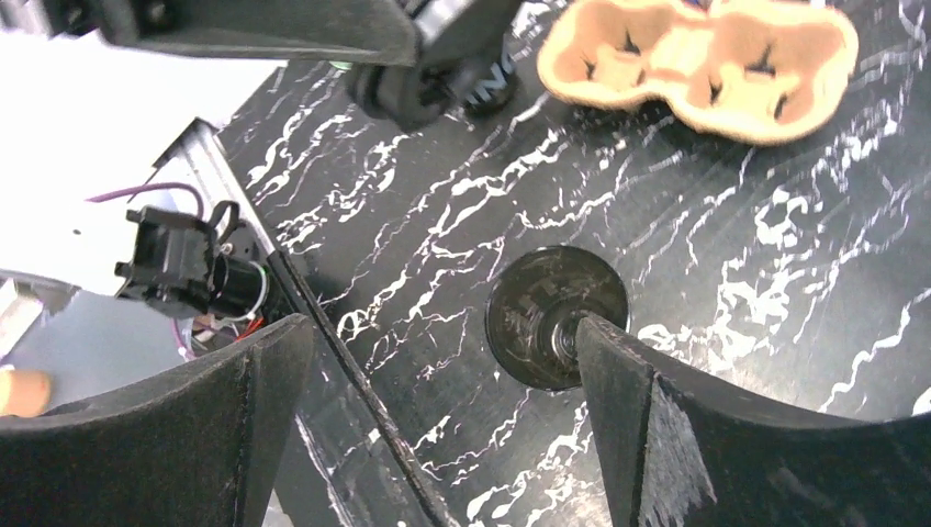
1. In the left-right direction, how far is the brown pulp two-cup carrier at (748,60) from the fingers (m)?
Right by 0.229 meters
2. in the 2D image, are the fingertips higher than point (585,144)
No
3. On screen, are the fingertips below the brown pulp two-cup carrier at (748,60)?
Yes
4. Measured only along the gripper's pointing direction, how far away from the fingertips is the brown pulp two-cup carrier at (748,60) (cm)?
Roughly 27.2 centimeters
